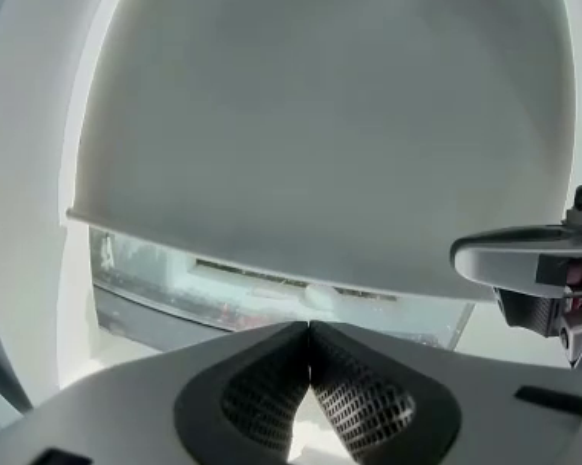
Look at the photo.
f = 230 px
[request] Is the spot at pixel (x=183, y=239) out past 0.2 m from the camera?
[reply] yes
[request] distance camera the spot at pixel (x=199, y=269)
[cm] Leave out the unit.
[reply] 83.4
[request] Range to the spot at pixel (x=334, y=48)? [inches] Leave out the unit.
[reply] 9.0
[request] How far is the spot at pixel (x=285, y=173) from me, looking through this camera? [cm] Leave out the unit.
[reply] 27.3
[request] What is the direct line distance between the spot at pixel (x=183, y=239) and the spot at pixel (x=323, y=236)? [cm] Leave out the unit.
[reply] 18.8
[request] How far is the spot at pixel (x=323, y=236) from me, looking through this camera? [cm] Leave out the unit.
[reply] 28.5
